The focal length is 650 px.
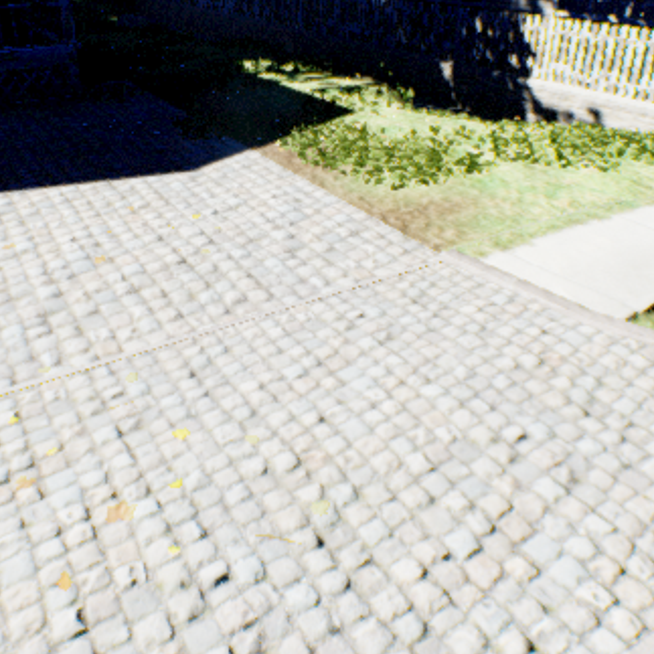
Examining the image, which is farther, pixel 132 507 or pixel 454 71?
pixel 454 71

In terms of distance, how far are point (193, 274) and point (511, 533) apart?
356 centimetres

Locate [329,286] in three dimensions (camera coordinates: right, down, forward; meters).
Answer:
(-0.01, -0.41, 6.08)

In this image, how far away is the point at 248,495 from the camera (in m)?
3.90

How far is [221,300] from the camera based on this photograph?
18.9 feet

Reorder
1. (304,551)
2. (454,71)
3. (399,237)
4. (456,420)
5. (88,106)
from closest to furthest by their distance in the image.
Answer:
(304,551) → (456,420) → (399,237) → (88,106) → (454,71)

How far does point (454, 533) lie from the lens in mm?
3842

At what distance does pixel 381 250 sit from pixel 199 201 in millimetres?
2401

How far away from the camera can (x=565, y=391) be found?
4.92 meters

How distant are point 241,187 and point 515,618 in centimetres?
592

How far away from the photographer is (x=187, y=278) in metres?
6.07

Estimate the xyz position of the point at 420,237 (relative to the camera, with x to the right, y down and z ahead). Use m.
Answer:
(0.96, -0.99, 7.05)

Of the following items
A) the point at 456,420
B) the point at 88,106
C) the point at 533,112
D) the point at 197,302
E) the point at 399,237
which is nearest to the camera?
the point at 456,420

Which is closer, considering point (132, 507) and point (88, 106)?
point (132, 507)

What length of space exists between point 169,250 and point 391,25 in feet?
42.5

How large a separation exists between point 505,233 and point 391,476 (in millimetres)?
3742

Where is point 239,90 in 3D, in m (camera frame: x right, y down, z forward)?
(-1.79, -4.87, 12.55)

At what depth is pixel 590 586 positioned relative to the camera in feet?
12.0

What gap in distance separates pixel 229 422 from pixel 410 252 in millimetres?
3103

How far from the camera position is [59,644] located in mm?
3083

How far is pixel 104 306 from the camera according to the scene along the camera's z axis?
5.58 meters

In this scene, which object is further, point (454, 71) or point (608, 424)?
point (454, 71)

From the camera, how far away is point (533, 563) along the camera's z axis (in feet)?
12.3
